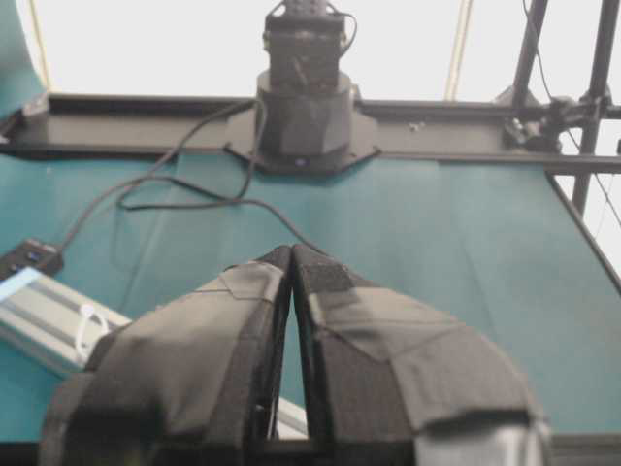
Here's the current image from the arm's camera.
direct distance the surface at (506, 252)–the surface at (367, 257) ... 145 mm
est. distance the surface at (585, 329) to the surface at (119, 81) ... 1310 mm
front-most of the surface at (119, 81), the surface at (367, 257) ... the surface at (367, 257)
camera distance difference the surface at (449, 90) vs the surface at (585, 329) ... 1025 mm
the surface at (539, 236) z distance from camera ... 666 mm
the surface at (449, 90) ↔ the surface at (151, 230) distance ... 1115 mm
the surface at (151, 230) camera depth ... 665 mm
